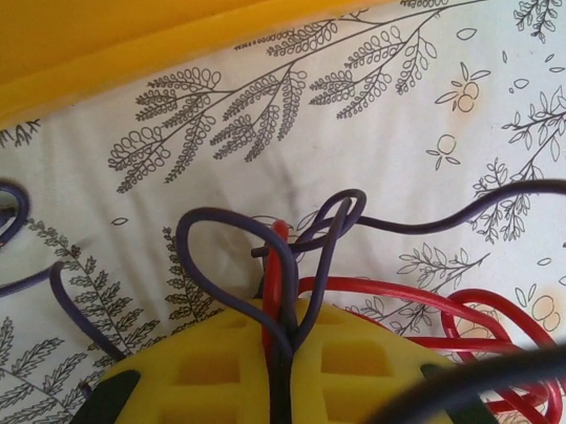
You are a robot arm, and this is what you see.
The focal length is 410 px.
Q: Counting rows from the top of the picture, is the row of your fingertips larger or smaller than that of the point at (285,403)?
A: smaller
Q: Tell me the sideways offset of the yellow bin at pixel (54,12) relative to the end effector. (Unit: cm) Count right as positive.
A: -2.9
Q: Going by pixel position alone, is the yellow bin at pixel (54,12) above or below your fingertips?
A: above
